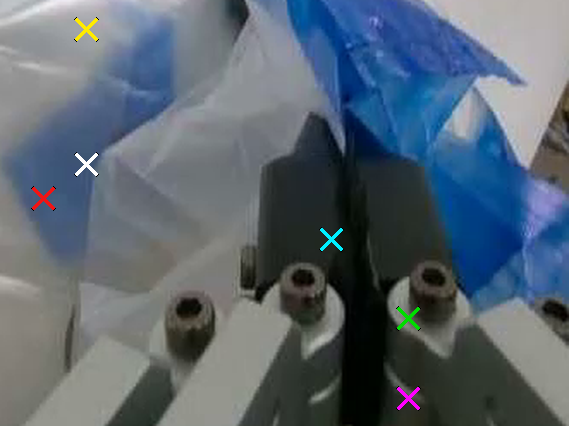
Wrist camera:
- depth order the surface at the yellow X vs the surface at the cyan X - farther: the surface at the yellow X
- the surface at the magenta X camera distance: 84 mm
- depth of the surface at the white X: 295 mm
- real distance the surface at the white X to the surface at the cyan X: 230 mm
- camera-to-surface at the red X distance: 294 mm
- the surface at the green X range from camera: 84 mm
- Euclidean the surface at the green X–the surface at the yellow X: 245 mm
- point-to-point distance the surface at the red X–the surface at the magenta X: 256 mm
